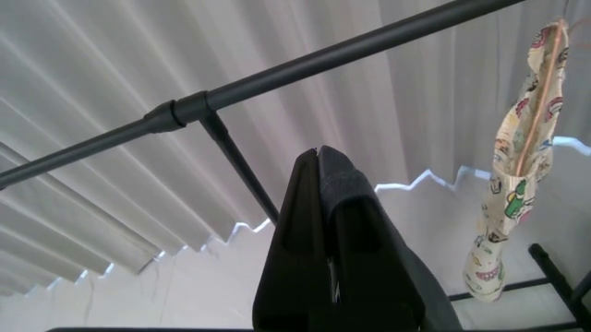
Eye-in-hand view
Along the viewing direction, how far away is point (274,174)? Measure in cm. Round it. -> Roughly 138 cm.
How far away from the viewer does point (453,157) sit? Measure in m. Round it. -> Roughly 1.29 m from the viewpoint.
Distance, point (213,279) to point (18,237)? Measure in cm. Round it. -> They're about 100 cm apart.
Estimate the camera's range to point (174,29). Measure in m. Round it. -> It's about 0.87 m away.
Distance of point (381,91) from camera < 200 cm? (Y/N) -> Y
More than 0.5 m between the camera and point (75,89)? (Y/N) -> Y
